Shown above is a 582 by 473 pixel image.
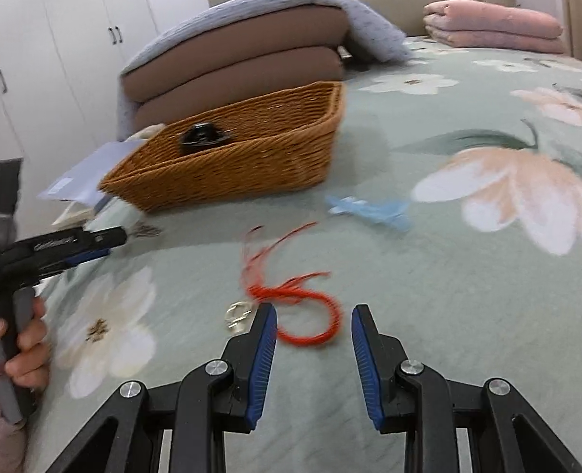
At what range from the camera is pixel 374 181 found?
24.5 cm

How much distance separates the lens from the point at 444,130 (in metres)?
0.289

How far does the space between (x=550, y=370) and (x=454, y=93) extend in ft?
1.484

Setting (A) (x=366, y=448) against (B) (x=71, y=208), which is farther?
(B) (x=71, y=208)

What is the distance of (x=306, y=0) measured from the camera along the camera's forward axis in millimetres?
528

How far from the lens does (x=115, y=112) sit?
1343 mm

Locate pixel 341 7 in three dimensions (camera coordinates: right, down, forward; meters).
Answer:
(0.105, -0.543, 0.535)

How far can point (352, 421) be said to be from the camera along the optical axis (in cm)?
11.0

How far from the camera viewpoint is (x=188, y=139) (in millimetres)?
328

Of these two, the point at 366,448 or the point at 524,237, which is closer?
the point at 366,448

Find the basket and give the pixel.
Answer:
(229, 163)

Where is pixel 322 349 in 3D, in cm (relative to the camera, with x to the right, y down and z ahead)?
(1.5, 5.8, 14.3)

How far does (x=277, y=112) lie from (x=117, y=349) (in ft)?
1.079

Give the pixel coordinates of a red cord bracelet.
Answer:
[301, 306]

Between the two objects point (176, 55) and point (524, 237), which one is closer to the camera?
point (524, 237)

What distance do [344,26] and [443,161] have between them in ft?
1.780

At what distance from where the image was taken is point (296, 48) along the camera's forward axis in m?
0.611

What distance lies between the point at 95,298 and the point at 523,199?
38.7cm

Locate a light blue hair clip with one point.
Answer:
(371,210)

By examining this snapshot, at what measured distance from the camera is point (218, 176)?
0.263m
